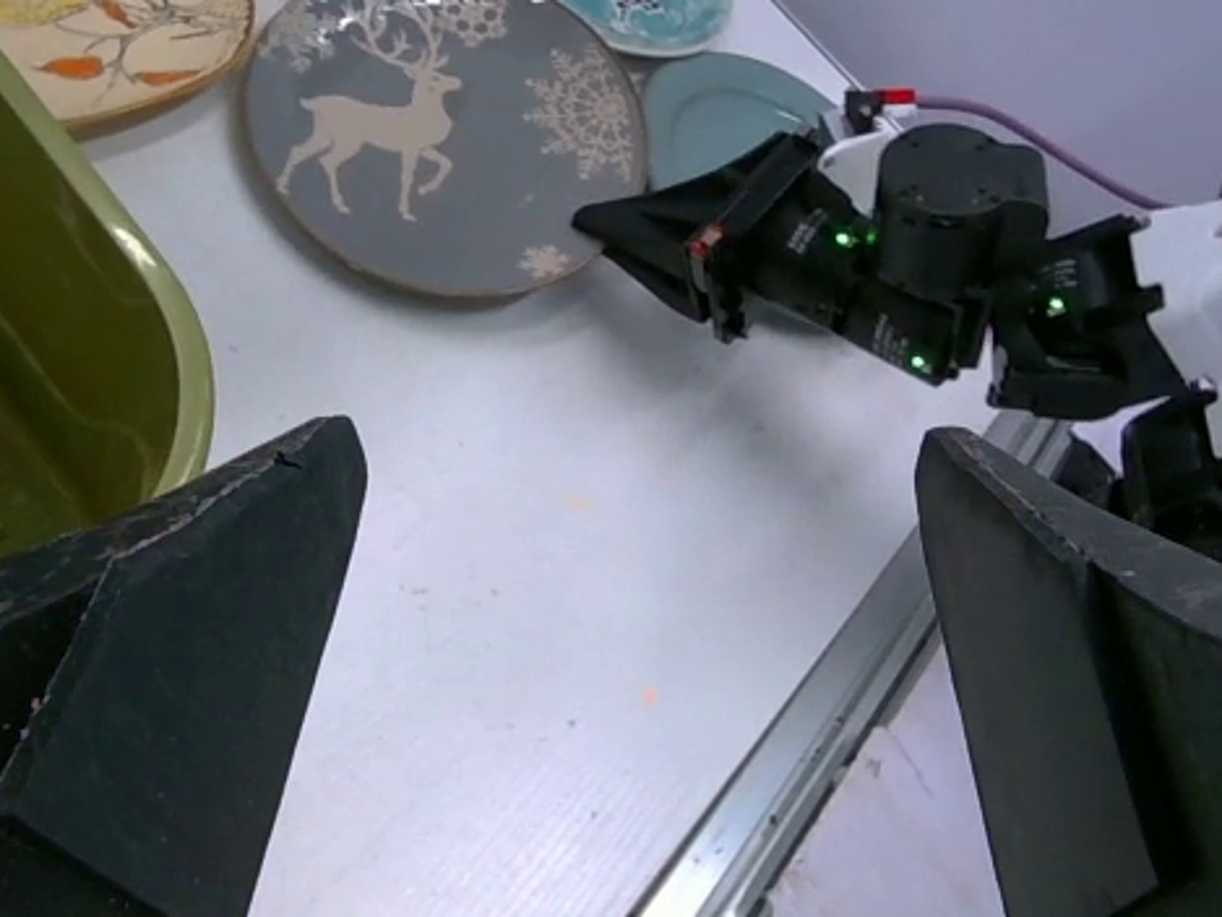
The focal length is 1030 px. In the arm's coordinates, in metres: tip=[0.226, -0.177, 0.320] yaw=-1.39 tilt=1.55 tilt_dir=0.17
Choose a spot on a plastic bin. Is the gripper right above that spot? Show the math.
Plastic bin: pixel (45, 334)
Going straight down, the gripper lands at: (254, 840)
Gap right in the picture: about -0.115 m
Gap up in the picture: about 0.128 m
Picture right, in the arm's axes = (cos(yaw), sin(yaw)) = (cos(-1.39), sin(-1.39)) = (0.180, -0.984)
Picture up, in the arm's axes = (-sin(yaw), cos(yaw)) = (0.984, 0.180)
Move = gap right * picture right + gap up * picture up = -0.115 * (0.180, -0.984) + 0.128 * (0.984, 0.180) = (0.105, 0.136) m
Goal = tip + move = (0.226, -0.177) + (0.105, 0.136) = (0.331, -0.041) m
Distance to move = sqrt(0.105^2 + 0.136^2) = 0.172 m
Lined up (within 0.02 m)? 0.172 >= 0.02, so no
